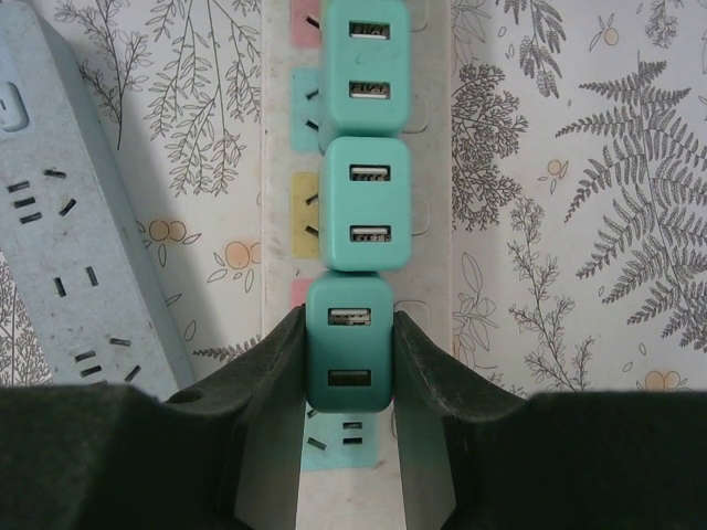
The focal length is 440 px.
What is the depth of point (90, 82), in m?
0.19
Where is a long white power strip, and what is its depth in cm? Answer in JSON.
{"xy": [323, 496], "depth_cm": 6.7}
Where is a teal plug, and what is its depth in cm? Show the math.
Pixel: (349, 306)
Endpoints: (349, 274), (349, 412)
Size in pixels = 412 - 274 = 138 px
Real size ~ 4.0 cm
Distance from the camera = focal length * real size / size in pixels = 440 * 4.0 / 138 = 12.8 cm
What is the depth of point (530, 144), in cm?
21.7
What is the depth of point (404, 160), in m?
0.13
